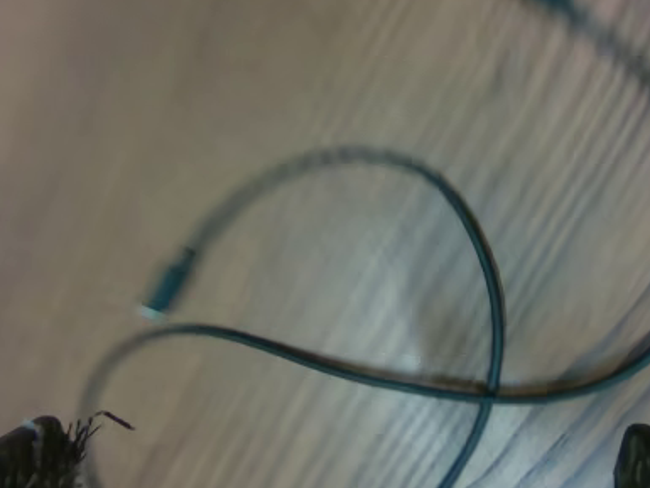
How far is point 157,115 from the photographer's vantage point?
279 millimetres

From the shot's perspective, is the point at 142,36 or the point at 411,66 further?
the point at 142,36

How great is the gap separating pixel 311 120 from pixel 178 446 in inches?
6.57

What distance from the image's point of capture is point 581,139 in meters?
0.20

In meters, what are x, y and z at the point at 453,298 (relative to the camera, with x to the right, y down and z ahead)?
(0.050, 0.021, 0.212)

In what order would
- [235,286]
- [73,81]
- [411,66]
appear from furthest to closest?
[73,81]
[235,286]
[411,66]

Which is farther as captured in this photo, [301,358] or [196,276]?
[196,276]

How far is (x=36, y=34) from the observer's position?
321 mm

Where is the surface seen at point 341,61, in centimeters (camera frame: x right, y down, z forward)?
(0.8, -7.9, 23.7)

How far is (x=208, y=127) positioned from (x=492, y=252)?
0.478ft

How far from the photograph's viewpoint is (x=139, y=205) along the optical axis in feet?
0.93

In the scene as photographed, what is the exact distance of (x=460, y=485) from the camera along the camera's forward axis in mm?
208

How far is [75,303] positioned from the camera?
0.30m

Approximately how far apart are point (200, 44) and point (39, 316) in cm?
17.3

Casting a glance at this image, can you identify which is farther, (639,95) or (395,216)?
(395,216)

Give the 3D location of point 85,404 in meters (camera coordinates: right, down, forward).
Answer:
(-0.126, 0.085, 0.293)

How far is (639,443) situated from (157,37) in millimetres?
275

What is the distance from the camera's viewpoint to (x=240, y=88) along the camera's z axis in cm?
25.9

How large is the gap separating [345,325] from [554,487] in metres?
0.10

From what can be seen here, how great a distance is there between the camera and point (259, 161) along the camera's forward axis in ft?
0.83

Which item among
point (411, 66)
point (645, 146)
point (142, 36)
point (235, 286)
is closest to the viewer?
point (645, 146)

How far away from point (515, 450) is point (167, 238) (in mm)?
184

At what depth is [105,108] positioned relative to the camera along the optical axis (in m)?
0.29
